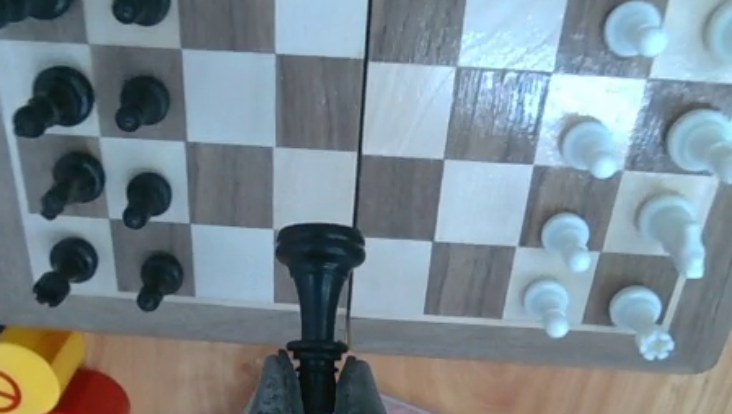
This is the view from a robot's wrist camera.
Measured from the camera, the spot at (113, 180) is 24.5 cm away.
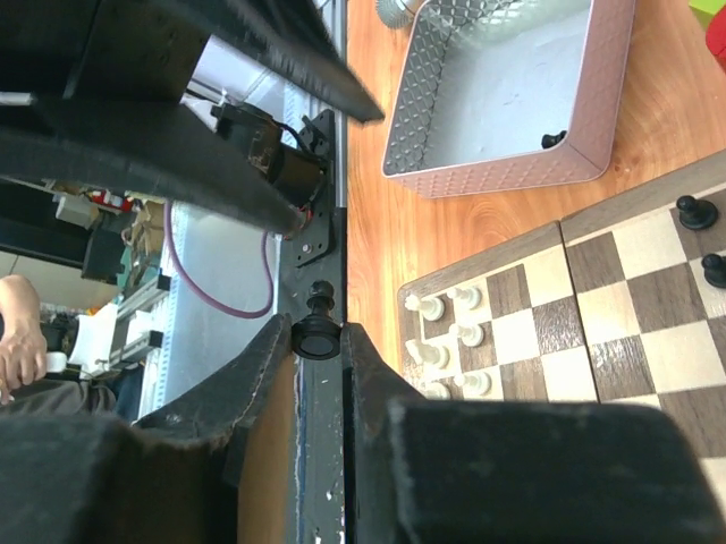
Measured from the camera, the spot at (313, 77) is 14.2 cm away.
